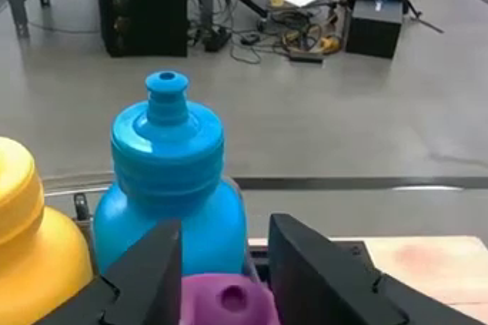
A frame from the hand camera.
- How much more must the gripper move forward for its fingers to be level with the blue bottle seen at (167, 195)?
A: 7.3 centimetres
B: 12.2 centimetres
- A
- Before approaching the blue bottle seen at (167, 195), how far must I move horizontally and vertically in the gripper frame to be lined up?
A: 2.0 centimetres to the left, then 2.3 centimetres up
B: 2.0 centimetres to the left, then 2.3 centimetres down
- B
